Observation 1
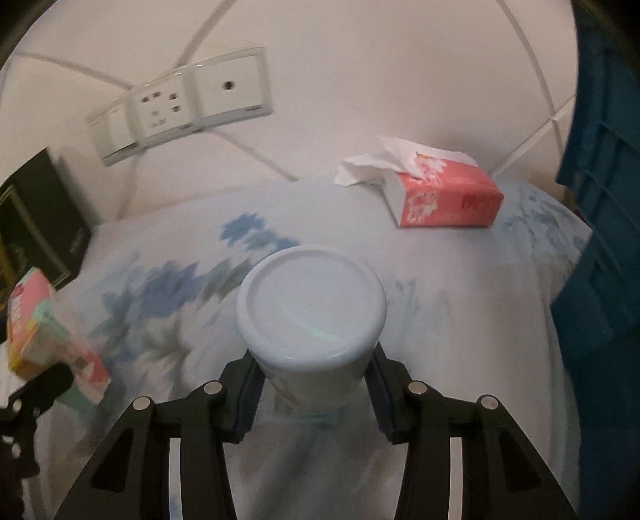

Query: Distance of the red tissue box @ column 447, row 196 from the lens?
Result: 0.204 m.
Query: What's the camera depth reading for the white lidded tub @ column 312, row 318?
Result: 0.071 m.
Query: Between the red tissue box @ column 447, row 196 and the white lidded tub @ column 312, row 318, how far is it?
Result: 0.193 m.
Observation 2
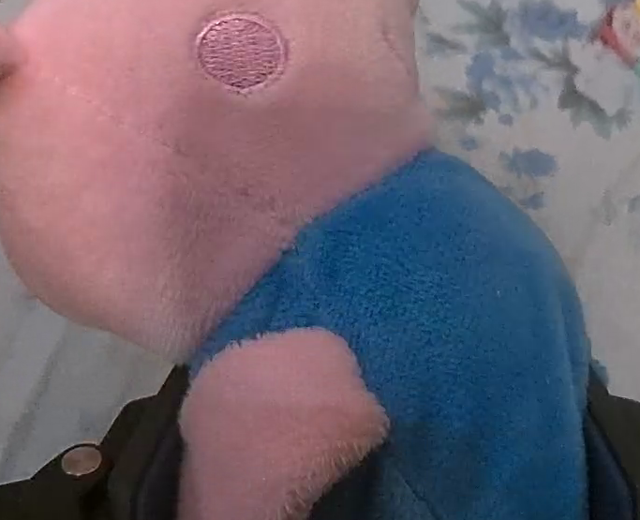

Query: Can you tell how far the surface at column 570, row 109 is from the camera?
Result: 0.447 m.
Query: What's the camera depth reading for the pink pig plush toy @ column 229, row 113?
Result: 0.094 m.
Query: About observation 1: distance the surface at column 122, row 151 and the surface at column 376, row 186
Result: 0.338 m.
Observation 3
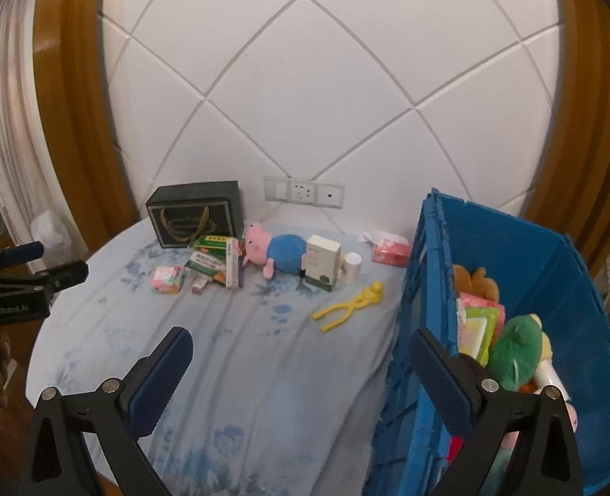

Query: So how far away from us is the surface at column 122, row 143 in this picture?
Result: 0.794 m.
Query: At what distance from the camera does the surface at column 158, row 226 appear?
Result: 0.726 m.
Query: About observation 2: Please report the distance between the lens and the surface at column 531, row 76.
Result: 0.471 m.
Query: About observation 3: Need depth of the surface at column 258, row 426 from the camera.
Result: 0.406 m.
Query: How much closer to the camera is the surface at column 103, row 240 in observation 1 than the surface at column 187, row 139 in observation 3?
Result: 0.488 m.
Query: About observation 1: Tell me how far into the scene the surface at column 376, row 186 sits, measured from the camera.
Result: 0.289 m.
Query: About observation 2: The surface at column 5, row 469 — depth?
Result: 0.379 m.
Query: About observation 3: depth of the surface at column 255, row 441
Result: 0.382 m.
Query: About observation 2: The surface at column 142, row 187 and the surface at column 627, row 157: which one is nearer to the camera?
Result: The surface at column 142, row 187.
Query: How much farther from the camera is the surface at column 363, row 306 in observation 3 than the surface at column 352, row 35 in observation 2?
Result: 0.530 m.
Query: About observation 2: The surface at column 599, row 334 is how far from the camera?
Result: 0.358 m.
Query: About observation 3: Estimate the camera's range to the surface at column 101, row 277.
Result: 0.676 m.
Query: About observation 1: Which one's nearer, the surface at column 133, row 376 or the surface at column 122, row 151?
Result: The surface at column 133, row 376.
